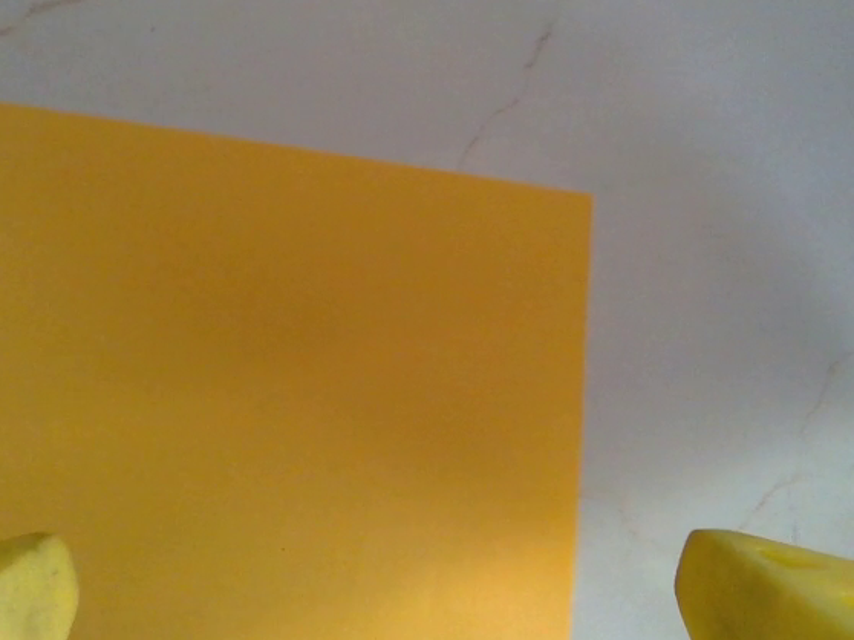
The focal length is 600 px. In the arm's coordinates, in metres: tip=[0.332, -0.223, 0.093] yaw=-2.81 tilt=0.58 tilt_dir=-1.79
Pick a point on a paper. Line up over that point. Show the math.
Paper: pixel (277, 377)
Where the gripper would land: (285, 478)
Error right in the picture ≈ -0.002 m
Error up in the picture ≈ 0.027 m
Picture right, in the arm's axes = (cos(yaw), sin(yaw)) = (cos(-2.81), sin(-2.81)) = (-0.946, -0.326)
Picture up, in the arm's axes = (-sin(yaw), cos(yaw)) = (0.326, -0.946)
Move = error right × picture right + error up × picture up = -0.002 × (-0.946, -0.326) + 0.027 × (0.326, -0.946) = (0.011, -0.025) m
Goal = tip + move = (0.332, -0.223) + (0.011, -0.025) = (0.343, -0.248) m
Distance to move = √(0.011² + (-0.025)²) = 0.027 m
Lined up before the move (within 0.02 m)? 0.027 ≥ 0.02, so no
